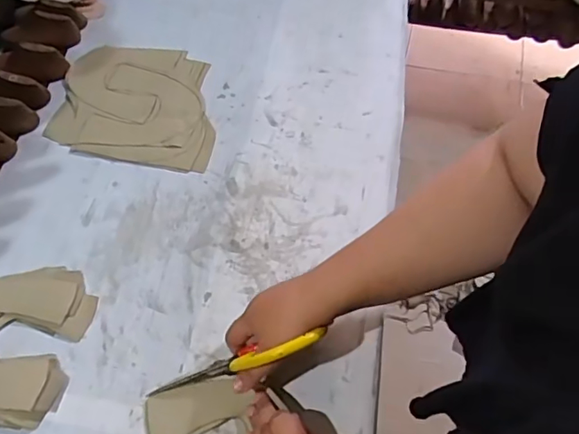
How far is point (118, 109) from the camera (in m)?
0.786
